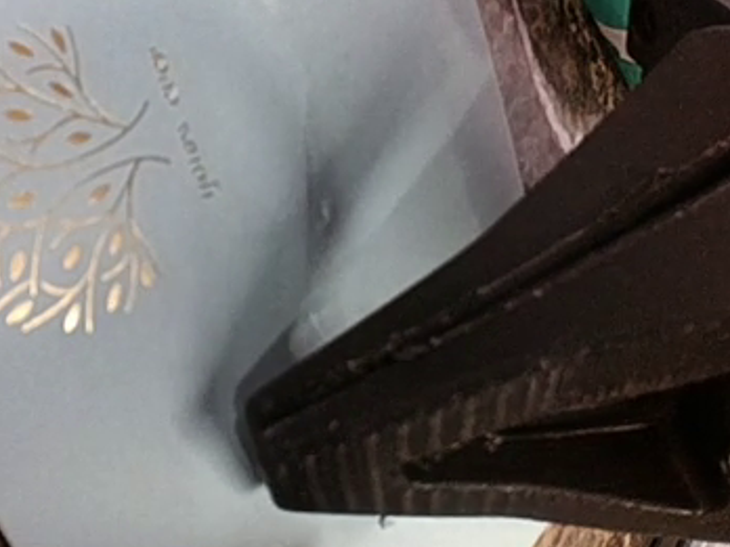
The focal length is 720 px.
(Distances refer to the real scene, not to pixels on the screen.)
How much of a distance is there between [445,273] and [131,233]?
35mm

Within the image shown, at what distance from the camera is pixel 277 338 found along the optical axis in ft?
0.31

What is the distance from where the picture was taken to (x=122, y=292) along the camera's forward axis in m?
0.07

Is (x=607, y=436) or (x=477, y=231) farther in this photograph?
(x=477, y=231)

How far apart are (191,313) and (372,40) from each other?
0.170 feet

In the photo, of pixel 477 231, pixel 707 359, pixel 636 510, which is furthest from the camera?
pixel 477 231

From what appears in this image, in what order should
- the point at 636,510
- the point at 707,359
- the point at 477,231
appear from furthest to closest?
the point at 477,231 → the point at 636,510 → the point at 707,359

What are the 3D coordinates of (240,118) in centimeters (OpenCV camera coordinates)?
(-1.5, -1.9, 8.7)

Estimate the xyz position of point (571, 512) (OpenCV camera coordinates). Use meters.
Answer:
(0.028, 0.033, 0.092)

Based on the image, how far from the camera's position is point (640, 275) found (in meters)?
0.07

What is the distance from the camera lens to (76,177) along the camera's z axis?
0.231 ft

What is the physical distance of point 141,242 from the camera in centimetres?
7.7

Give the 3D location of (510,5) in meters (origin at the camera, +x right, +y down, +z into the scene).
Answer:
(0.031, -0.056, 0.142)

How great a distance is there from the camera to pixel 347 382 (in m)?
0.08

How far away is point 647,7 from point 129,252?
87mm

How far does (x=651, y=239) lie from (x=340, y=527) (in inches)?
2.44

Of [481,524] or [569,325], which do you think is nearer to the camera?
[569,325]

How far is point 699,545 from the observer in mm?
277

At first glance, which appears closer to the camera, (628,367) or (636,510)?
(628,367)

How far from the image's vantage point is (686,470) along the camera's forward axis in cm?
9.5

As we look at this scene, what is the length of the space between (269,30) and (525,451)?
65mm

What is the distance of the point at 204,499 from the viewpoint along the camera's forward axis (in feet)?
0.28
